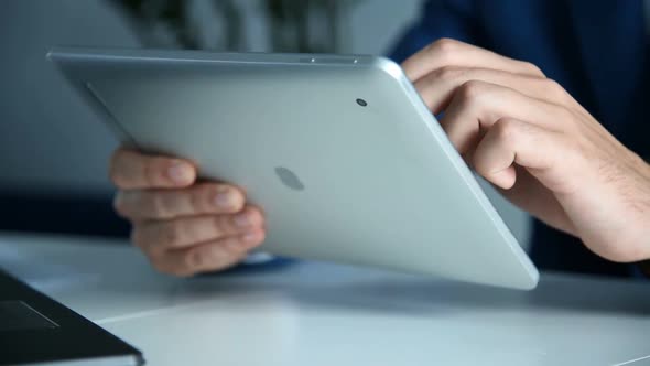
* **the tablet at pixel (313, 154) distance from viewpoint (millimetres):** 686
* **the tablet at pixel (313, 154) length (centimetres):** 24.5
